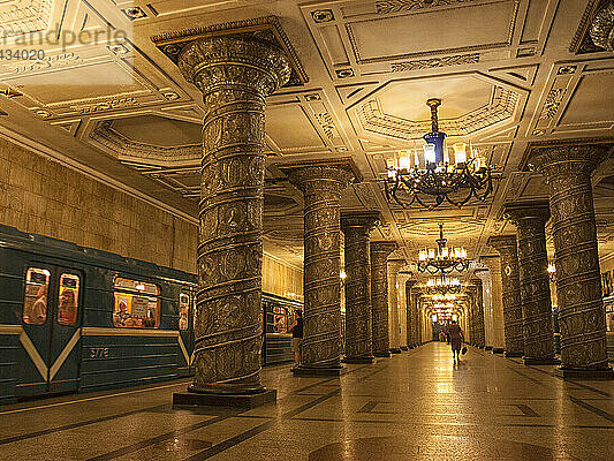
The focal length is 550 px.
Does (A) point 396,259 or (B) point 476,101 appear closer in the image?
(B) point 476,101

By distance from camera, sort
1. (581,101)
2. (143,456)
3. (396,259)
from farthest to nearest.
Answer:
(396,259)
(581,101)
(143,456)

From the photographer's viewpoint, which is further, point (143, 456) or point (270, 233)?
point (270, 233)

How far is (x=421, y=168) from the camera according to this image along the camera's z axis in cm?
919

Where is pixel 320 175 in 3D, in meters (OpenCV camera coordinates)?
(0.29, -1.15, 11.55)

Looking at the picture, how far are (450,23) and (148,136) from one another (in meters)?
6.64

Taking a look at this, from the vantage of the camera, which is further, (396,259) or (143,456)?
(396,259)

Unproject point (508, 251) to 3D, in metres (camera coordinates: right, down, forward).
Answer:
(7.23, 0.76, 19.80)

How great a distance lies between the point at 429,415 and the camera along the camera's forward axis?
5.60 meters

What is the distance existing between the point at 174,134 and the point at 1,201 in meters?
3.34

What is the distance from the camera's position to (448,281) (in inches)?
1182

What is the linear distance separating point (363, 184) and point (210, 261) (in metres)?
7.66

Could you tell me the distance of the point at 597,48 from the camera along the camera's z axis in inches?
275

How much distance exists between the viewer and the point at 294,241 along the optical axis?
69.0ft

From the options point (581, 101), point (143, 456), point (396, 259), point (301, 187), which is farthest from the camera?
point (396, 259)

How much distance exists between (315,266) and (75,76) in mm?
5688

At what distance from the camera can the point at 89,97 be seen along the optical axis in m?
8.43

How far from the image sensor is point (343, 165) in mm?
11463

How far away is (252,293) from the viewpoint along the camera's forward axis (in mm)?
6295

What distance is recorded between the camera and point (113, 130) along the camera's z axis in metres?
10.5

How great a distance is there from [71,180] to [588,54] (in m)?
9.15

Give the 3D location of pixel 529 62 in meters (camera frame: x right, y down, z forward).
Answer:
(2.97, -2.24, 7.38)

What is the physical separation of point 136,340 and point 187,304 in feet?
7.52
